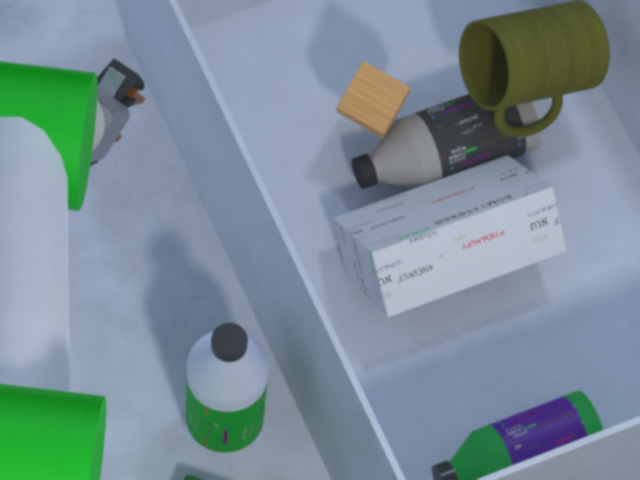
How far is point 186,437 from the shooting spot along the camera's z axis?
92.15 inches

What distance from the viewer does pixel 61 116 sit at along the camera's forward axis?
74.43 inches

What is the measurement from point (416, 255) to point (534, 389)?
0.17 meters

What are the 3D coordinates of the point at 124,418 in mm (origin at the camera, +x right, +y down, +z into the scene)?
(-171, 156, 2346)

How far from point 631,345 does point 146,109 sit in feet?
1.63

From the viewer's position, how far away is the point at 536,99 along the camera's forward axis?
7.814 ft

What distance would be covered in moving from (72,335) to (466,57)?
430 mm

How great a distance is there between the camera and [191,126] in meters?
2.38

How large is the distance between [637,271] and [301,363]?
34.9cm

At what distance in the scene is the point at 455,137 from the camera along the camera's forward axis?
7.919 feet

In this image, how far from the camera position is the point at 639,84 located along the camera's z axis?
7.977ft

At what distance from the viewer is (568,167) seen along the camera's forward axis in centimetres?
248.3

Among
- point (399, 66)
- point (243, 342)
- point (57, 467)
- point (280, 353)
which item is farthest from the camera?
point (399, 66)

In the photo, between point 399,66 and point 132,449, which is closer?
point 132,449

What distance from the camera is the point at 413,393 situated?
2369 mm

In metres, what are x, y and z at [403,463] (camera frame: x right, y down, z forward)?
(0.073, 0.195, 2.338)
